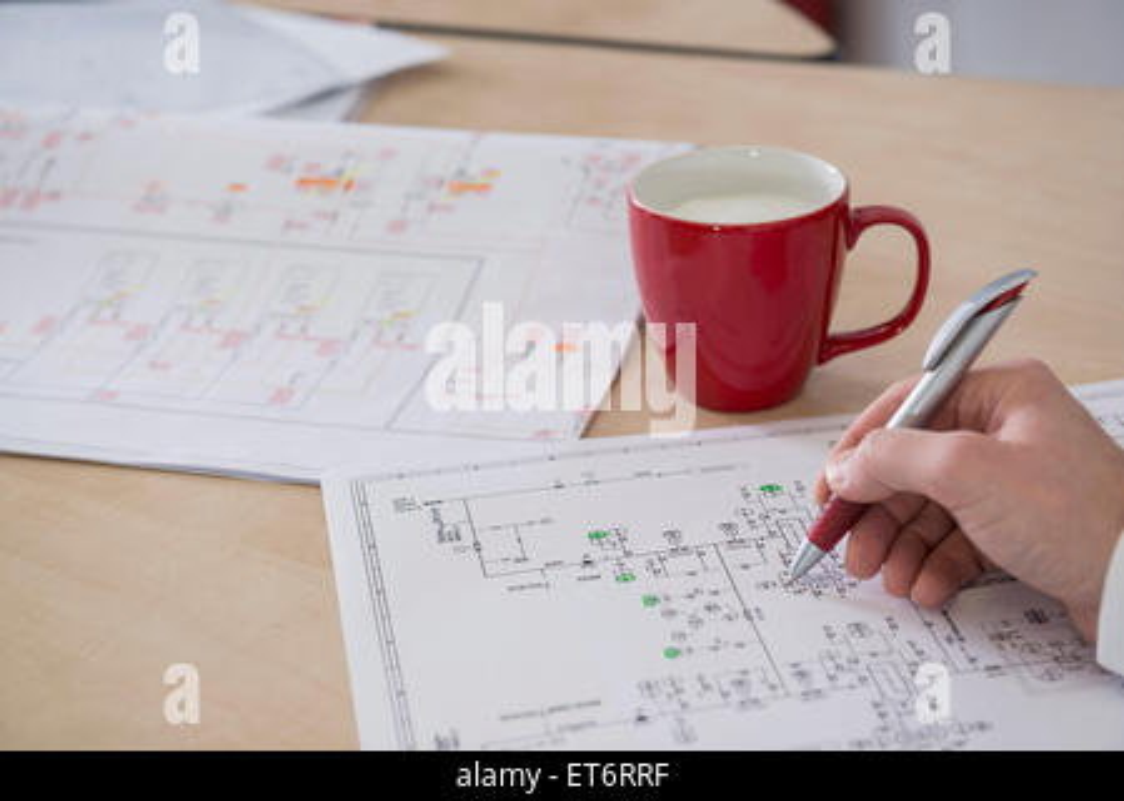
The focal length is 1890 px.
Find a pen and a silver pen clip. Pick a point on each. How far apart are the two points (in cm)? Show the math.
Pen: pixel (924, 396), depth ≈ 66.3 cm
Silver pen clip: pixel (975, 311), depth ≈ 65.0 cm
Gap across the image ≈ 3.3 cm
Depth gap = 66.3 - 65.0 = 1.3 cm
Straight-line distance = sqrt(gap across the image^2 + depth gap^2) = sqrt(3.3^2 + 1.3^2) = 3.5 cm
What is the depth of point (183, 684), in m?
0.64
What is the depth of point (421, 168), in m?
0.95
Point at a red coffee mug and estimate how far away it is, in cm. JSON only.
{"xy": [754, 266], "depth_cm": 71.8}
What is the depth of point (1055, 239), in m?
0.88
